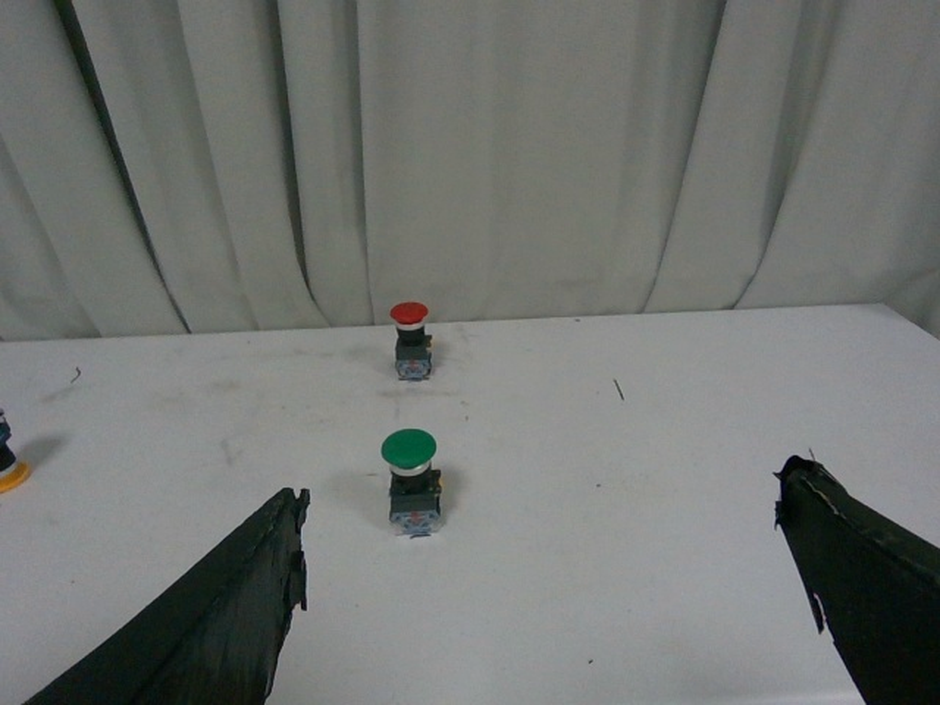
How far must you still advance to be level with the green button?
25.0 cm
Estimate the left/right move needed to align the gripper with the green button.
5.3 cm left
